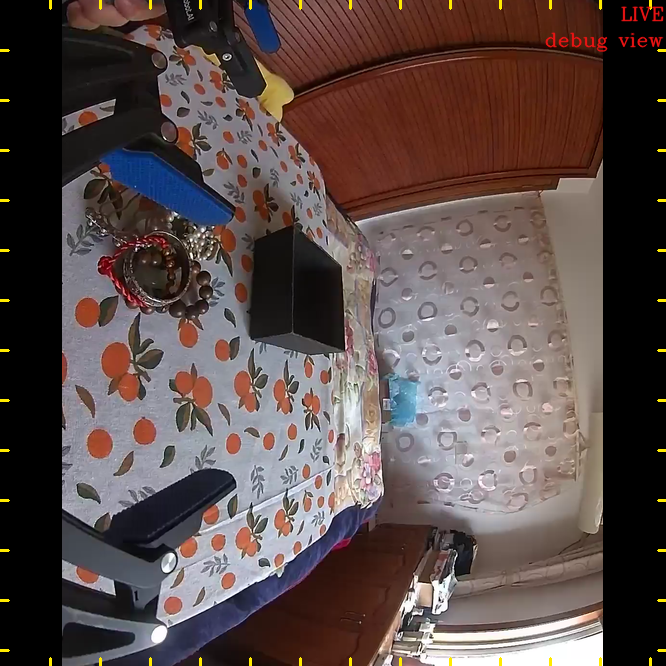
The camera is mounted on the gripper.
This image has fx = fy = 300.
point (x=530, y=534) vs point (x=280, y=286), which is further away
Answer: Point (x=530, y=534), by depth.
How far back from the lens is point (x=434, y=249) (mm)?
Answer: Depth: 2174 mm.
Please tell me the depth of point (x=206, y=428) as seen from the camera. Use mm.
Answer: Its depth is about 243 mm.
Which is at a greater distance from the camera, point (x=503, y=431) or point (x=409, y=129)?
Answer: Point (x=503, y=431) is further.
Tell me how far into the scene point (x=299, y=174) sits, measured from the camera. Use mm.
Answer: Estimated at 476 mm.
